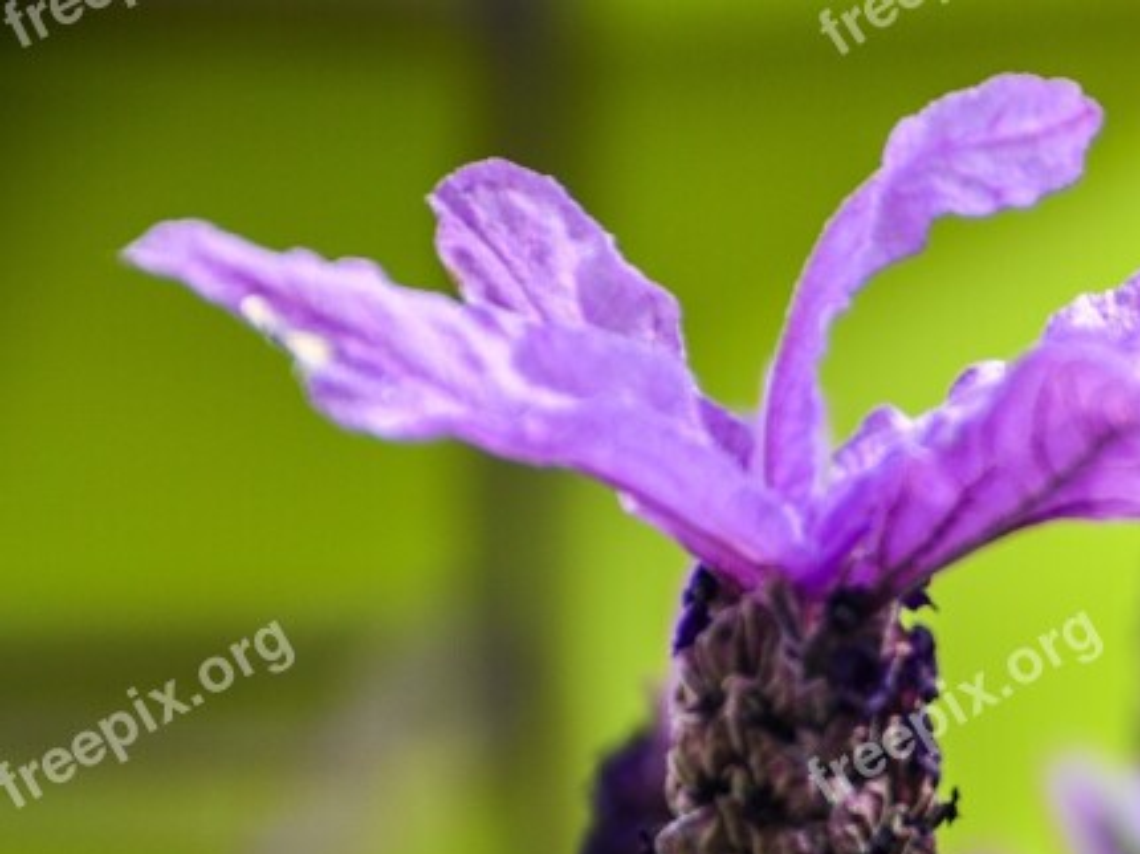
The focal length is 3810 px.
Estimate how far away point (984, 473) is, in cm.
13.1
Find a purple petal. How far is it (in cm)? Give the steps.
Position in the image: (489, 385)
Edges: (144, 237), (796, 529)
Apparent span = sqrt((796 - 144)^2 + (529 - 237)^2) = 714 px
Actual span ≈ 2.4 cm
Depth = focal length * actual span / apparent span = 3810 * 2.4 / 714 = 12.8 cm
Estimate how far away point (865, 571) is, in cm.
13.6
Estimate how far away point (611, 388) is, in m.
0.130
